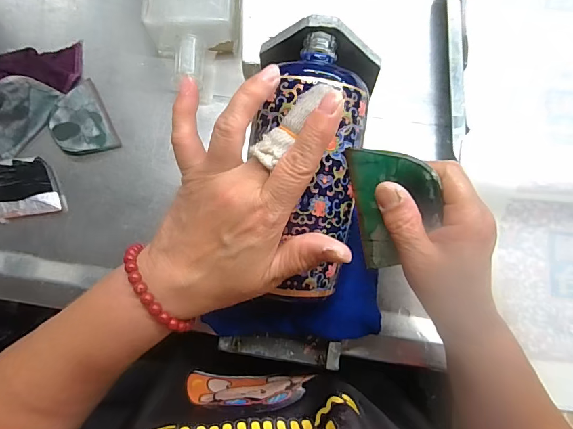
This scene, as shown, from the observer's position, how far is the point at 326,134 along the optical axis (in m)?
0.215

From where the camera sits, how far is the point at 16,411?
0.246m

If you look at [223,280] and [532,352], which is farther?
[532,352]

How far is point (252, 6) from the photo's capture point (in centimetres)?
37.7

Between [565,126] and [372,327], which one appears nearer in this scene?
[372,327]

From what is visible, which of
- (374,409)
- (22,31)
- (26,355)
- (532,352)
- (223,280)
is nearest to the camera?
(223,280)

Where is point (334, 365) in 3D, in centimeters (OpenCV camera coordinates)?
(4.0, 12.4, 31.7)

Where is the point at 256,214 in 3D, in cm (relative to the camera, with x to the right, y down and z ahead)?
(-1.7, 0.0, 22.0)

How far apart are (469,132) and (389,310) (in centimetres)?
18.8

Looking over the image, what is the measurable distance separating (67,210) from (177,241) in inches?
8.56

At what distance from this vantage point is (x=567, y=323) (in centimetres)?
34.6

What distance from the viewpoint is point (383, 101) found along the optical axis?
404mm

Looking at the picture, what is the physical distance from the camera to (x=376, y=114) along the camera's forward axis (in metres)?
0.404

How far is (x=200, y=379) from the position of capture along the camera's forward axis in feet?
1.136

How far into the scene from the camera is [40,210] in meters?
0.385

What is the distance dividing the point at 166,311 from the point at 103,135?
0.803 ft

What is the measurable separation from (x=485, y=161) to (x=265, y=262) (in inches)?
9.85

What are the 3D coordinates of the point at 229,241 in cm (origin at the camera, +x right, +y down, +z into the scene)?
(-3.3, 1.5, 22.3)

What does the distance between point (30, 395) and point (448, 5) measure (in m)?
0.488

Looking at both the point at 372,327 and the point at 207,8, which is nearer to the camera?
the point at 372,327

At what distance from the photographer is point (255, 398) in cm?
31.3

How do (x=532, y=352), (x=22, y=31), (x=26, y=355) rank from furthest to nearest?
(x=22, y=31) → (x=532, y=352) → (x=26, y=355)

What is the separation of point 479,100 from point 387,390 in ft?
0.963
